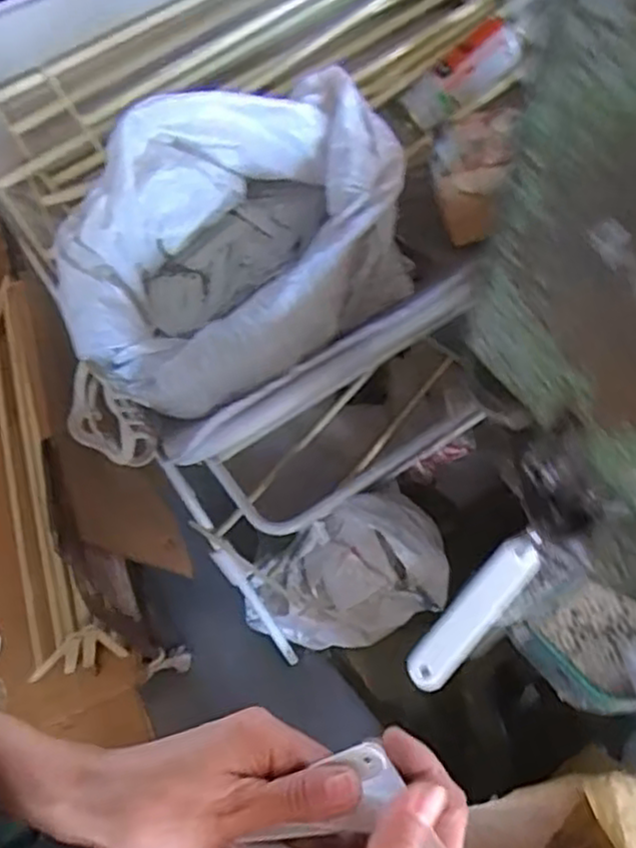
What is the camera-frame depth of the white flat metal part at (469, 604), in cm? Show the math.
Edge pixels: (539, 535), (415, 685)
Physical size across the line of sight ≈ 9.7 cm
Size in the image = √((539 − 415)² + (685 − 535)²) = 195 px
Focal length ≈ 720 px
Distance from the camera = focal length × physical size / size in the image = 720 × 9.7 / 195 = 35.8 cm
